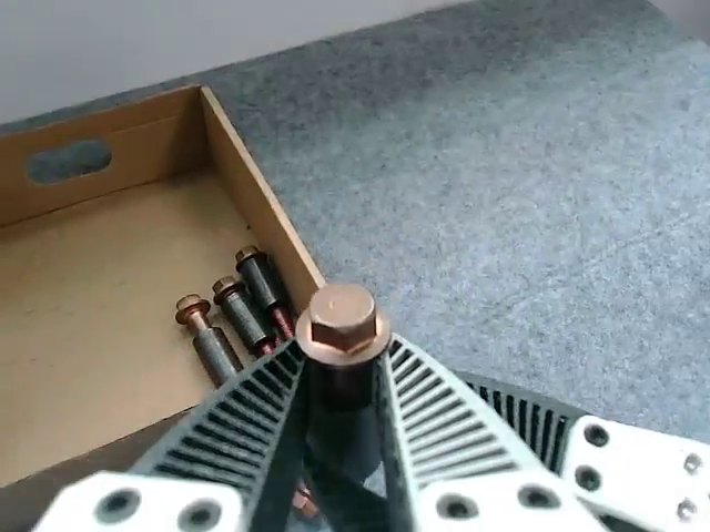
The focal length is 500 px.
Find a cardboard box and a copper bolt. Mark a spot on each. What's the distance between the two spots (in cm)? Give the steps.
Cardboard box: pixel (104, 246), depth ≈ 31.3 cm
Copper bolt: pixel (193, 309), depth ≈ 28.2 cm
Offset across the image ≈ 7.3 cm
Depth offset = 31.3 - 28.2 = 3.1 cm
Total distance = √(offset across the image² + depth offset²) = √(7.3² + 3.1²) = 7.9 cm
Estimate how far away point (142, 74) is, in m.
0.390
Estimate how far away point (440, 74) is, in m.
0.392
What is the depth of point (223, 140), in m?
0.297
